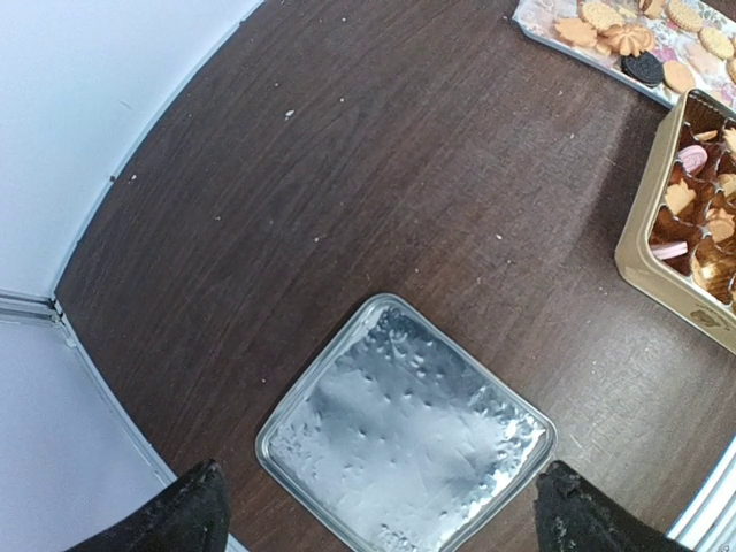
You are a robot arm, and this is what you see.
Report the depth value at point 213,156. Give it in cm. 37.0 cm from the camera.
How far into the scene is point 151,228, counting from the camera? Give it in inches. Looks like 14.8 in.
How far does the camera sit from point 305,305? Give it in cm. Approximately 32.3 cm.
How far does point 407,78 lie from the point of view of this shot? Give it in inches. Approximately 13.3 in.
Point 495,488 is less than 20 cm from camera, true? No
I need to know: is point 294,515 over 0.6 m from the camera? No
